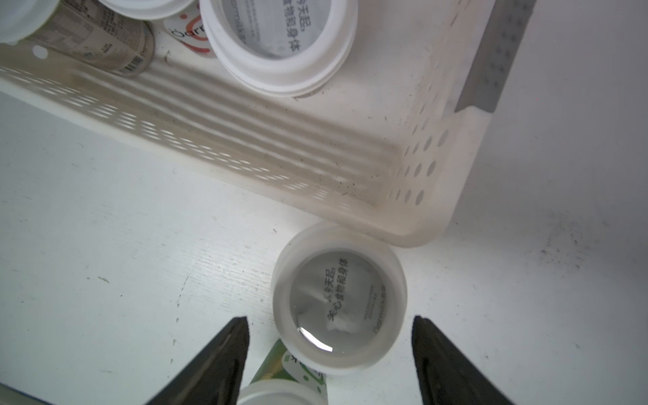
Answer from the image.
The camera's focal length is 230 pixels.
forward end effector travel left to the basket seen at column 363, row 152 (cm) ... 11.5
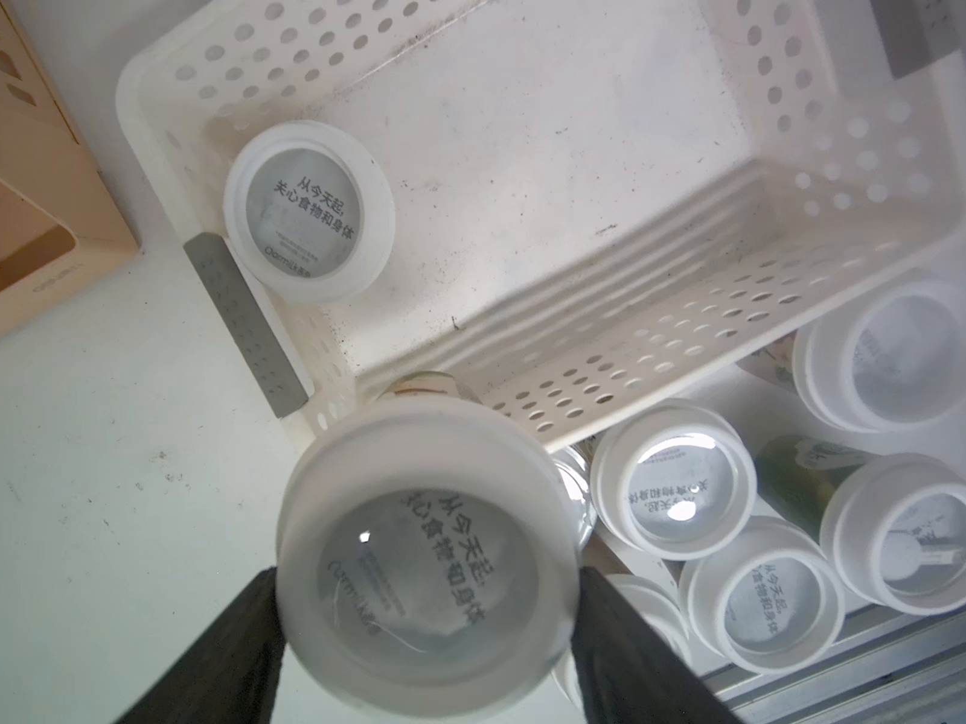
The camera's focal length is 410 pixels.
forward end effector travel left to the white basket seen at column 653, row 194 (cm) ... 18.6
